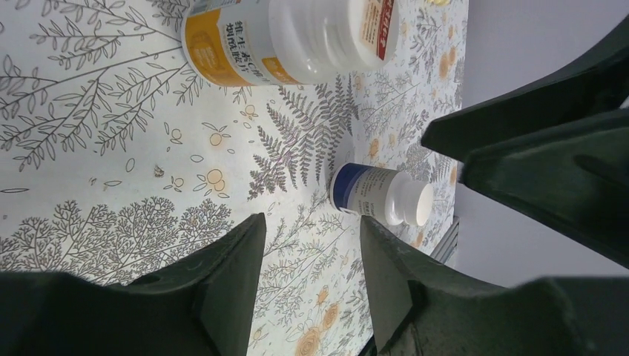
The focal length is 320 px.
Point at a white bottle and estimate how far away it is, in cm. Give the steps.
Pixel: (374, 192)
Endpoints: (331, 186), (432, 204)
Apparent size = √((432 - 331)² + (204 - 186)²) = 103 px
Actual size ≈ 9.3 cm
Depth = focal length × actual size / apparent size = 320 × 9.3 / 103 = 28.9 cm
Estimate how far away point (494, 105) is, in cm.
14.2
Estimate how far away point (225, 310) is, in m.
0.083
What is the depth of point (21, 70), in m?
0.128
